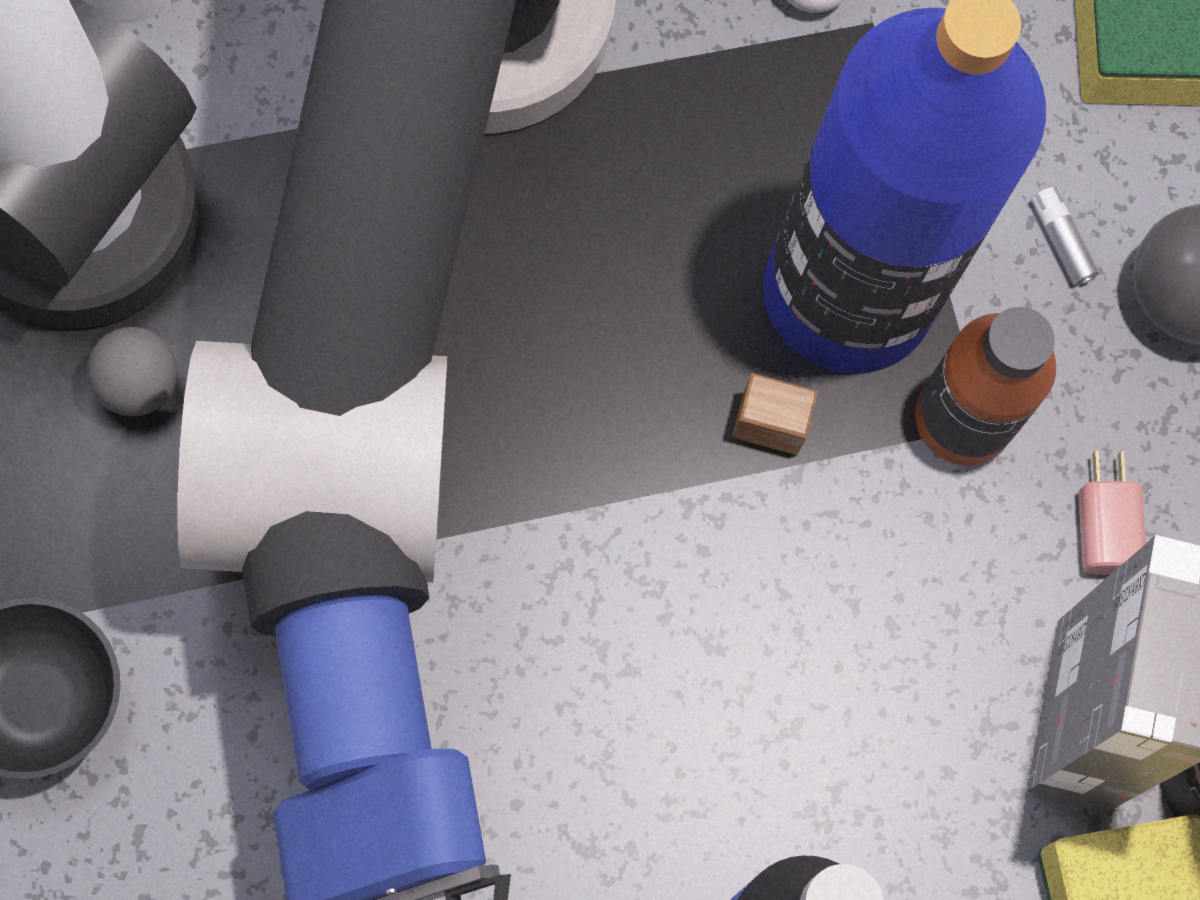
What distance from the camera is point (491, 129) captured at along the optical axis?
1299 mm

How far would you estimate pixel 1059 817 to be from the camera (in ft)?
4.043

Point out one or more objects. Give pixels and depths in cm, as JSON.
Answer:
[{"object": "battery", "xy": [1065, 236], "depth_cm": 130.0}, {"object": "bottle", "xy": [903, 182], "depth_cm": 106.0}]

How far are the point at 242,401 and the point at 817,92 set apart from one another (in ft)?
1.240

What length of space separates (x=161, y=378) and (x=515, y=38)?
0.790ft

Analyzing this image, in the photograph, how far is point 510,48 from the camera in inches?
50.34

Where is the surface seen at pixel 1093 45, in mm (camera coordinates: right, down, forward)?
(251, -206, 1313)

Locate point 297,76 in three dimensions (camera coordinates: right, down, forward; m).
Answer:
(-0.153, -0.189, 1.309)

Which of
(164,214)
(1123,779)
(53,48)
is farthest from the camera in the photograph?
(164,214)

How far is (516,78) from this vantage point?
127.9cm

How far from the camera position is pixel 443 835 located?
1070 millimetres

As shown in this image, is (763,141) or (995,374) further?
(763,141)

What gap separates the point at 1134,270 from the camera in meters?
1.278

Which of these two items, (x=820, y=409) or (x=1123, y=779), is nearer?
(x=1123, y=779)

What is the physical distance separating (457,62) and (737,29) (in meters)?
0.288

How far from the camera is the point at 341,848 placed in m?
1.101

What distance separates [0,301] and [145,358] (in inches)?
3.33

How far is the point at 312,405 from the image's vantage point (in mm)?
1114
